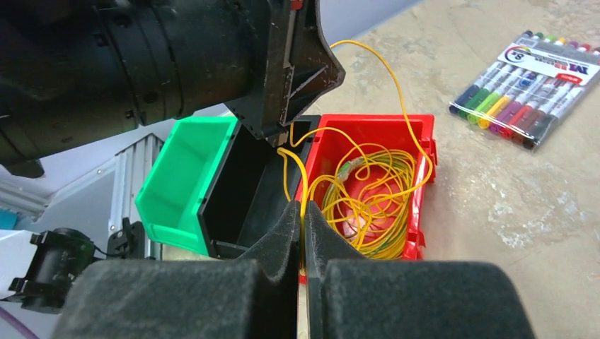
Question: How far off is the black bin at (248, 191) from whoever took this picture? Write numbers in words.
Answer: forty-two centimetres

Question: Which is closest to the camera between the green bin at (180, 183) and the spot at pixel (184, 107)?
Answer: the spot at pixel (184, 107)

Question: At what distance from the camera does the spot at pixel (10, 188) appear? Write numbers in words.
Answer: sixty centimetres

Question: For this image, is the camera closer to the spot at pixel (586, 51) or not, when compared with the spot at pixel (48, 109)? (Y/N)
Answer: N

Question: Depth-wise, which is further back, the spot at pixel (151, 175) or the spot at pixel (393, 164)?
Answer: the spot at pixel (151, 175)

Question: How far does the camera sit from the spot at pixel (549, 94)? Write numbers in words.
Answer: thirty-two centimetres

